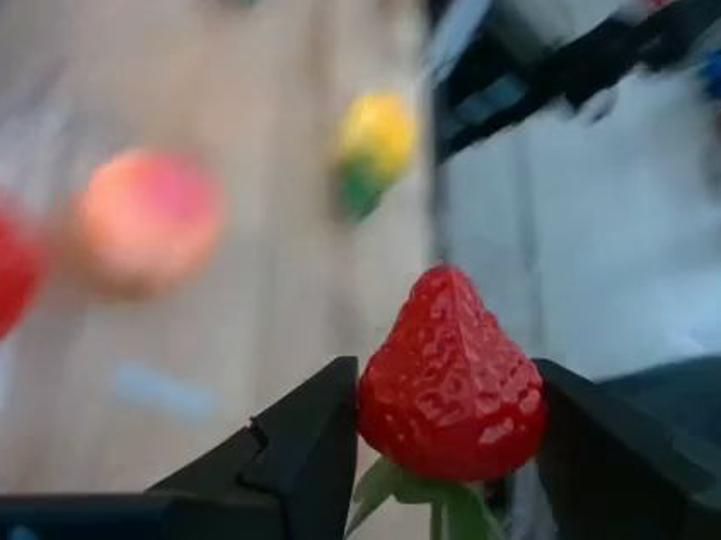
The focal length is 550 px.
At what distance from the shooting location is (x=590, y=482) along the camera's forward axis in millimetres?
74

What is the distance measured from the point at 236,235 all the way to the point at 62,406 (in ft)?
0.37

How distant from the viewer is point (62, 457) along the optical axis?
207 mm

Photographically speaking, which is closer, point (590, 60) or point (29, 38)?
point (29, 38)

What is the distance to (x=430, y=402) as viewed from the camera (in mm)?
82

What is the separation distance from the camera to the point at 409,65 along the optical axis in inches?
17.80

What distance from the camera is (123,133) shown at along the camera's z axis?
26.0 cm

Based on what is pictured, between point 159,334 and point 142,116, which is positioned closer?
point 159,334

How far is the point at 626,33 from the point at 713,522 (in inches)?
25.48

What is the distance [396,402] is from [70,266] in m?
0.19

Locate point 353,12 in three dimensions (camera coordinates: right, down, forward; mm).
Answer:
(-4, -191, 415)

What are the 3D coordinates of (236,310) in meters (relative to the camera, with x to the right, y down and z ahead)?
(-0.061, 0.020, 0.275)

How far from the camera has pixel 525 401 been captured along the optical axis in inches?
3.30

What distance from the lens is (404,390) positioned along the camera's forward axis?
8.5 cm

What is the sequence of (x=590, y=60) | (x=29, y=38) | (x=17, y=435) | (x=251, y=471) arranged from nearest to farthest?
(x=251, y=471) → (x=17, y=435) → (x=29, y=38) → (x=590, y=60)

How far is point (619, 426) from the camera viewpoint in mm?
72

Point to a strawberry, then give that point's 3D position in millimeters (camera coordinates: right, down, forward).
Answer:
(450, 382), at (14, 17, 83)

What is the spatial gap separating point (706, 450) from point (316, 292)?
259mm
